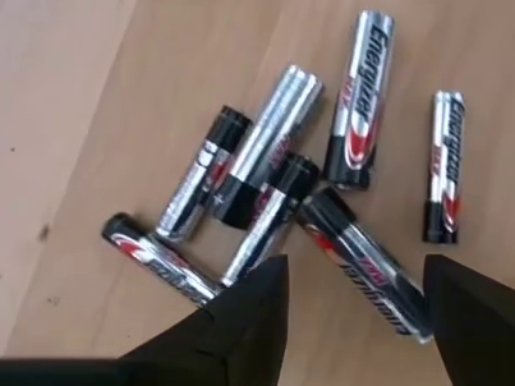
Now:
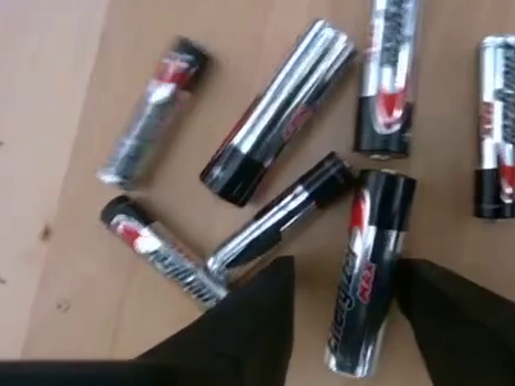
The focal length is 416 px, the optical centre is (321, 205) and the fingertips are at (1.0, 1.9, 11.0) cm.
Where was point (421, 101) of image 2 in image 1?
[381, 143]
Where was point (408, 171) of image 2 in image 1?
[366, 203]
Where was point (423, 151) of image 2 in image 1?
[380, 187]
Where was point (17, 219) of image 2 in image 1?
[17, 217]
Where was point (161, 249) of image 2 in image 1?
[157, 260]
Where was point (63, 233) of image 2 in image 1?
[60, 234]
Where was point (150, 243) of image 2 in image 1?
[146, 255]
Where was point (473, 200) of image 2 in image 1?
[422, 226]
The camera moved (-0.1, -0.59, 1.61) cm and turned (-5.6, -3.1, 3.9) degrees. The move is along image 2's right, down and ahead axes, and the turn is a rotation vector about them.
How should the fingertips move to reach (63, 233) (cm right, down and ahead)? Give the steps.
Same point in image 1: (60, 234)
Lens distortion: small
Corrected for the turn = (60, 234) rotated by (5.6, 3.1, -3.9) degrees = (92, 209)
Shift in x = 92 - 63 = 29 px
Pixels from centre = 92 - 321 = -229 px
Depth = (focal length * move right - pixels from centre * move ahead) / shift = (416 * (-0.1) - (-229) * 1.61) / 29 = (-41.6 - (-368.69)) / 29 = 327.09 / 29 = 11.3 cm
Right of the camera = (x - centre x) * depth / focal length = (63 - 321) * 11.3 / 416 = -7.0 cm
Down from the camera = (y - centre y) * depth / focal length = (233 - 205) * 11.3 / 416 = 0.8 cm
Offset = (right, down, depth) - fingertips = (-7.0, 0.8, 11.3) - (1.0, 1.9, 11.0) = (-8.0, -1.1, 0.3) cm
Between the fingers? no
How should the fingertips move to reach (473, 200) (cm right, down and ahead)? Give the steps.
Same point in image 1: (422, 226)
Lens distortion: small
Corrected for the turn = (422, 226) rotated by (5.6, 3.1, -3.9) degrees = (446, 178)
Shift in x = 446 - 473 = -27 px
Pixels from centre = 446 - 321 = 125 px
Depth = (focal length * move right - pixels from centre * move ahead) / shift = (416 * (-0.1) - 125 * 1.61) / (-27) = (-41.6 - 201.25) / (-27) = -242.85 / (-27) = 9.0 cm
Right of the camera = (x - centre x) * depth / focal length = (473 - 321) * 9.0 / 416 = 3.3 cm
Down from the camera = (y - centre y) * depth / focal length = (200 - 205) * 9.0 / 416 = -0.1 cm
Offset = (right, down, depth) - fingertips = (3.3, -0.1, 9.0) - (1.0, 1.9, 11.0) = (2.3, -2.0, -2.0) cm
Between the fingers? no
